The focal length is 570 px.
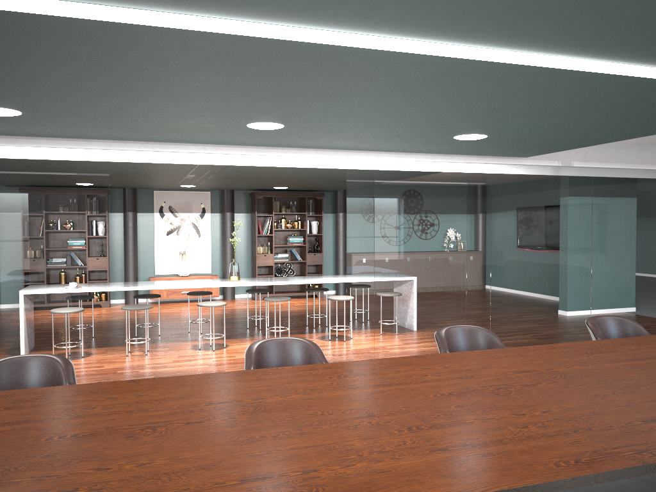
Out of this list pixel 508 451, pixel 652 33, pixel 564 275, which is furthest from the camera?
pixel 564 275

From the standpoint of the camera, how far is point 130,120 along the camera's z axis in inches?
142

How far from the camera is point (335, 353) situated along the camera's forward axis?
19.8 ft

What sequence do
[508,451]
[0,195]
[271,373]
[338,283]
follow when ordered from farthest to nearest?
[338,283]
[0,195]
[271,373]
[508,451]

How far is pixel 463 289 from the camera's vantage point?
5620mm

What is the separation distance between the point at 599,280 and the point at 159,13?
18.7ft

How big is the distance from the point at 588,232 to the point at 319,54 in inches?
190

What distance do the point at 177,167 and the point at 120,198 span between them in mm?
4057

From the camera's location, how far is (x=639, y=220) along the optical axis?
6.31 meters

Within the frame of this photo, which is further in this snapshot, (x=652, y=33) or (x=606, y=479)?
(x=652, y=33)

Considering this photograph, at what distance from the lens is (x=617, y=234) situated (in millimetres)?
6216

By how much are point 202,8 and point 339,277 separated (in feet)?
18.5

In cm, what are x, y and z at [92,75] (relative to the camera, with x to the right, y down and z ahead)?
(-105, -76, 253)

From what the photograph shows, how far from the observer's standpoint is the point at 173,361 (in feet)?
18.8

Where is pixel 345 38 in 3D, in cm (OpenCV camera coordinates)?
(6, -73, 200)

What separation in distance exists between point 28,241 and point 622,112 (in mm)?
4249

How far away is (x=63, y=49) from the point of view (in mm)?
2160

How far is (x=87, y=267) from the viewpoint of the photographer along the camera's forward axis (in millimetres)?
4519

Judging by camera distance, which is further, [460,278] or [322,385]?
[460,278]

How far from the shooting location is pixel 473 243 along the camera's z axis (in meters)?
5.64

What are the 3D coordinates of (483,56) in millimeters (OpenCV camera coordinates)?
(604, -739, 2211)

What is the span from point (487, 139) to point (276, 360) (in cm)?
255
